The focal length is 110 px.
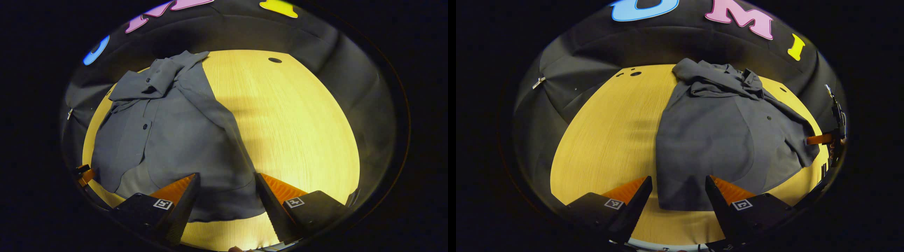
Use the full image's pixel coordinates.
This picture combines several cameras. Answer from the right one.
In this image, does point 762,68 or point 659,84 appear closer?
point 659,84

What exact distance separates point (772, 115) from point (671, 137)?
32.0 centimetres

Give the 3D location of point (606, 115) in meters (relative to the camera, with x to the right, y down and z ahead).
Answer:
(-0.207, -0.040, 0.269)

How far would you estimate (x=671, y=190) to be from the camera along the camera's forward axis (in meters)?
0.15

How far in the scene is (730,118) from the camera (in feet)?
0.85

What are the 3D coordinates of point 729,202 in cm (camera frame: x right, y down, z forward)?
(4.4, 7.3, 7.0)

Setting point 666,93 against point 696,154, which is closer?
point 696,154

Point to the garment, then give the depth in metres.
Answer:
(715, 140), 0.219 metres

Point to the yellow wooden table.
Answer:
(602, 132)

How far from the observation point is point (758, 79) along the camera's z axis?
28.7 centimetres

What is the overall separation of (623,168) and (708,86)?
31.0 centimetres

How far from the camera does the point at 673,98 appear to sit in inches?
12.17

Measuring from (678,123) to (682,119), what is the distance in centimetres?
1.8

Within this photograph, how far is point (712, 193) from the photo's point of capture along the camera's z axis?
103mm

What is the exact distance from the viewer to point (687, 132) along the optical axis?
0.770 feet

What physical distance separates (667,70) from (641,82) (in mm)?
163

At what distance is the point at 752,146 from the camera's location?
0.20 metres

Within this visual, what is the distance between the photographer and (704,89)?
11.77 inches

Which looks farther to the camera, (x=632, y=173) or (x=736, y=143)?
(x=736, y=143)
